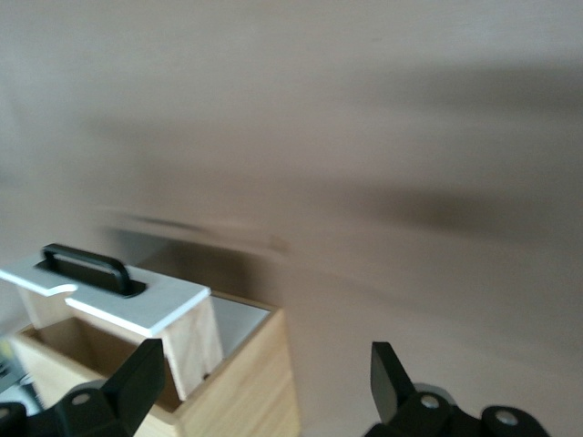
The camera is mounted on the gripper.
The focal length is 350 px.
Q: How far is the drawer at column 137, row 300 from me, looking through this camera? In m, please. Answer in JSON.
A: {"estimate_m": 0.364}
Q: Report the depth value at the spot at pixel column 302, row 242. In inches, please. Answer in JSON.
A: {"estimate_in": 17.2}
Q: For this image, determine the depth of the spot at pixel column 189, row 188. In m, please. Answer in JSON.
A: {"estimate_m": 0.504}
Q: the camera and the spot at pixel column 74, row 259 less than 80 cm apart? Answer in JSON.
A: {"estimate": true}
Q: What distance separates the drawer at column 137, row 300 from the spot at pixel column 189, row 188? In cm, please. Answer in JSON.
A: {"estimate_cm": 19.1}
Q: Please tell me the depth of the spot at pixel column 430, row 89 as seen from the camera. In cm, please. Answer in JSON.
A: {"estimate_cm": 30.0}
